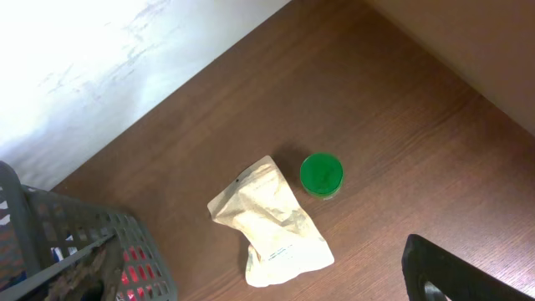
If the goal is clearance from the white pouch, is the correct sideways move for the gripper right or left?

Right.

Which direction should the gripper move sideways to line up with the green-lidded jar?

Right.

